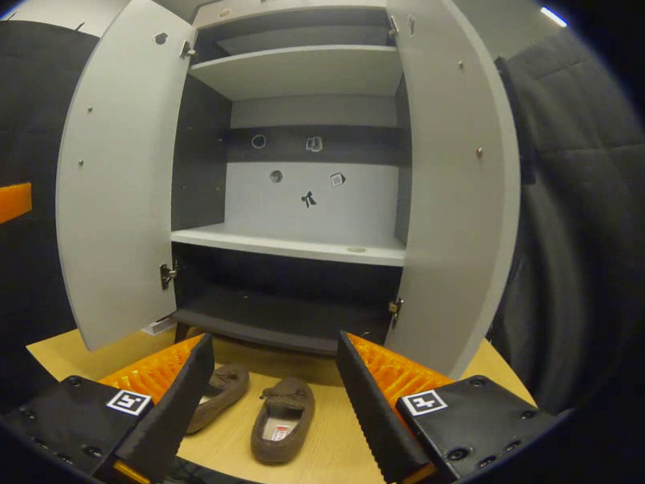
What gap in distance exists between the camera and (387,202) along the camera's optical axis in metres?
0.661

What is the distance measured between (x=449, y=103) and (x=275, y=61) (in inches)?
16.46

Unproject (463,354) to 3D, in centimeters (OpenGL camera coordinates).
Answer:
(11.2, -9.6, -15.6)

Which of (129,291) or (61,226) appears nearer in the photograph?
(61,226)

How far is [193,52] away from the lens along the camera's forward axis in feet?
1.252

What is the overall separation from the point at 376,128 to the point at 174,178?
0.529 meters

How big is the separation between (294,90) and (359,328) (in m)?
0.690

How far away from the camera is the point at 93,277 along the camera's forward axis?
272 millimetres

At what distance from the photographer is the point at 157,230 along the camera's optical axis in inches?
16.50

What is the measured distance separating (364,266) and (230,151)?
0.538 m

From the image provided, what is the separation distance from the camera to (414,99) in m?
0.326

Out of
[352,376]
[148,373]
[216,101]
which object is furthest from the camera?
[216,101]

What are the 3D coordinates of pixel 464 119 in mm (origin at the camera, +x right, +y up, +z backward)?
(131, 116, -175)

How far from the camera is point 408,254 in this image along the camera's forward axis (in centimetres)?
39.0

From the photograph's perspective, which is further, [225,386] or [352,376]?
[225,386]

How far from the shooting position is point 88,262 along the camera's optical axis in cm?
26.0

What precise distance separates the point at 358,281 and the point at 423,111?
503 mm

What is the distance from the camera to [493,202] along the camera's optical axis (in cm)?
14.7

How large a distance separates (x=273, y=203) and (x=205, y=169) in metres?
0.224

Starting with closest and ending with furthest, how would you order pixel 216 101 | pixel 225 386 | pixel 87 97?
pixel 87 97 → pixel 225 386 → pixel 216 101

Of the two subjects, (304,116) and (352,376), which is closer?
(352,376)

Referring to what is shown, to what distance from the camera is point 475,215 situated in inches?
6.91

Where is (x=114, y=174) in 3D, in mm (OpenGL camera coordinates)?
(-325, 120, -292)
